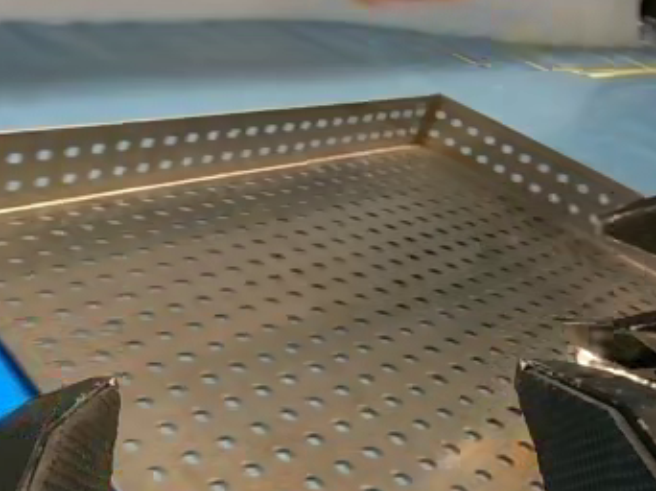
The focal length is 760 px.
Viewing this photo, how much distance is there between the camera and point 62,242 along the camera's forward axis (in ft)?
1.187

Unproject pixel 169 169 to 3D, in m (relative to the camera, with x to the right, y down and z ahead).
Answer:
(-0.093, -0.044, 0.443)

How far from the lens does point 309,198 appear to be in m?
0.476

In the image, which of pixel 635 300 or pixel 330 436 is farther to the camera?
pixel 635 300

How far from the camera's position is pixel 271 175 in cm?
49.2

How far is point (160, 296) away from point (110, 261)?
1.36 inches

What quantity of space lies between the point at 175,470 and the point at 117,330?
0.082 meters

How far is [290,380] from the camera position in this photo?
0.316m

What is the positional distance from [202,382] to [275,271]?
10.1 centimetres

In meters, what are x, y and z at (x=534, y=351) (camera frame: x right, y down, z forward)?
(0.100, 0.053, 0.382)

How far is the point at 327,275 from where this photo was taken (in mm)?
397

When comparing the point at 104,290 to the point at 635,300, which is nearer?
the point at 104,290

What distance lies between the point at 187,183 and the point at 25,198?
4.06 inches

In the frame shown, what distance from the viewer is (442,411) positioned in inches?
12.69

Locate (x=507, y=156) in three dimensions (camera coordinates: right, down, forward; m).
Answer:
(0.128, -0.064, 0.568)

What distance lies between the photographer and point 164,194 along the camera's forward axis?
1.419 feet

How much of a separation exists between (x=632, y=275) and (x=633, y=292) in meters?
0.026

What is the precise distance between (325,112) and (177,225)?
0.162 metres

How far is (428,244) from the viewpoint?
1.506ft

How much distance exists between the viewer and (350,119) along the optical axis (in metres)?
0.546
